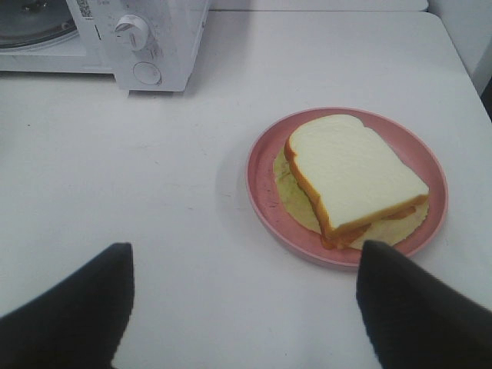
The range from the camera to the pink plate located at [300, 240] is 38.2cm.
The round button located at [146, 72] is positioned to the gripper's left.
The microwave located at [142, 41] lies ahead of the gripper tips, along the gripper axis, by 37.5cm.
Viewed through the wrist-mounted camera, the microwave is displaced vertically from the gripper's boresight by 5.1cm up.
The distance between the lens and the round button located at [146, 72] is 50.4cm.
